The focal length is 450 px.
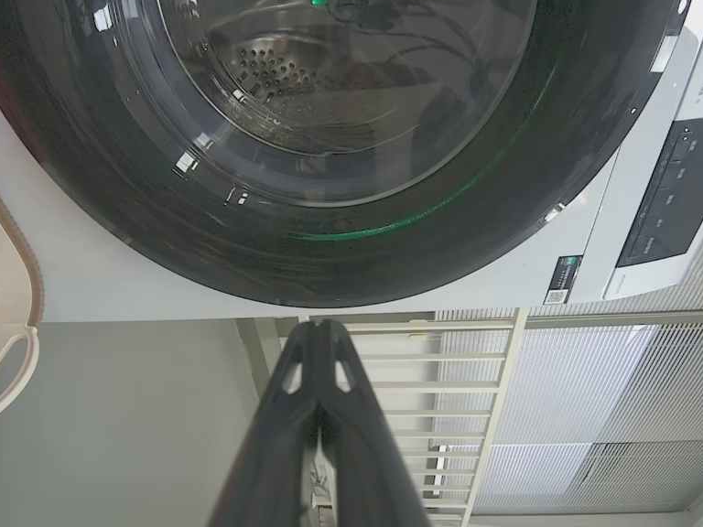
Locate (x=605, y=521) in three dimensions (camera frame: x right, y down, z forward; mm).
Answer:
(1023, 1043, 1833)

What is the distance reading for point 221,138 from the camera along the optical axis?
382mm

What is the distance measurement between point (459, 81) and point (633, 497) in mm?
2029

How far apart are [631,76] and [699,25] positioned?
0.094 metres

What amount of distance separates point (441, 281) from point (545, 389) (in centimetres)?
122.0

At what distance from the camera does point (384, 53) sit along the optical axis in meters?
0.348

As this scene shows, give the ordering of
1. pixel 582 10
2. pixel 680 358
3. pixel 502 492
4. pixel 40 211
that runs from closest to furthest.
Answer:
pixel 582 10, pixel 40 211, pixel 680 358, pixel 502 492

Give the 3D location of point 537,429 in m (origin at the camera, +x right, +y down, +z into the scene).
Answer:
(0.635, 0.567, 1.561)

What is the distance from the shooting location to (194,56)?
13.66 inches

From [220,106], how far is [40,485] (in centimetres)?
60.8

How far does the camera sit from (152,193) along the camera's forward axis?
348mm

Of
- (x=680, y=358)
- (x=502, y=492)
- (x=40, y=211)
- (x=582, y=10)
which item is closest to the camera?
(x=582, y=10)

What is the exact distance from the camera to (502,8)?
312 millimetres

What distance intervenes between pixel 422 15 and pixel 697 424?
170.4cm

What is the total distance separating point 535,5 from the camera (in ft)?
0.991

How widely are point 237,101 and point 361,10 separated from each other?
0.123 m

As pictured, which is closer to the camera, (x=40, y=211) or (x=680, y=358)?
(x=40, y=211)

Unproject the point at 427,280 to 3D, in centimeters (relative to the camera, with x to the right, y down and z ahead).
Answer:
(6.7, 1.5, 39.9)

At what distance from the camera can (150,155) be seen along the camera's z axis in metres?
0.338

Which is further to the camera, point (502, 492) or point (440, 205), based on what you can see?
point (502, 492)

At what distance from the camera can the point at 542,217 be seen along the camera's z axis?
36.1 cm

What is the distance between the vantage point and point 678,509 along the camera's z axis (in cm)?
178.7
